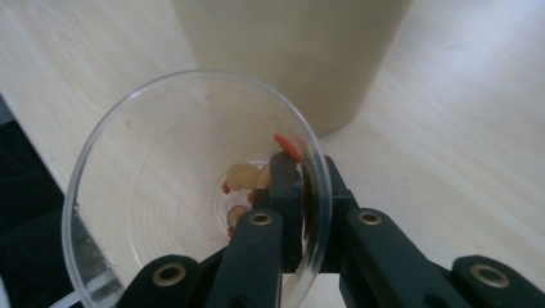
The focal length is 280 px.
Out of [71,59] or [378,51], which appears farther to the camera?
[71,59]

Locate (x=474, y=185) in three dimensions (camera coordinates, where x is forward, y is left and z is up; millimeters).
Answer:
(188, -138, -22)

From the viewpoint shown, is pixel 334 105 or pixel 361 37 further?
pixel 334 105

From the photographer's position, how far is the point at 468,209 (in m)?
0.180

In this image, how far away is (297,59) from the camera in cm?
13.9

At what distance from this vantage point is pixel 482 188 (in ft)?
0.615

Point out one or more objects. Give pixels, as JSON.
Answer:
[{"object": "cup", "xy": [193, 186]}]

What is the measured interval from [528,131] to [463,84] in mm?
58

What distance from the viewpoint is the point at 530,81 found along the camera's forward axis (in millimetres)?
234

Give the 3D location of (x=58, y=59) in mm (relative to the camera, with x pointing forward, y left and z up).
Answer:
(245, 189, 83)

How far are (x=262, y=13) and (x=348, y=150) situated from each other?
11.7 cm

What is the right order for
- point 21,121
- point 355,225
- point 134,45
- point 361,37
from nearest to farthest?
point 355,225 → point 361,37 → point 21,121 → point 134,45

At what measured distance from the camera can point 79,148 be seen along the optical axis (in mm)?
201

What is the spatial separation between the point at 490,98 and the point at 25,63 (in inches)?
15.55

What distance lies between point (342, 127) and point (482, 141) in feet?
0.340

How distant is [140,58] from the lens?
0.246 meters

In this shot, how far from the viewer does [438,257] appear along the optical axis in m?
0.166

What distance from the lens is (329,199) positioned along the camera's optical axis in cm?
7.9
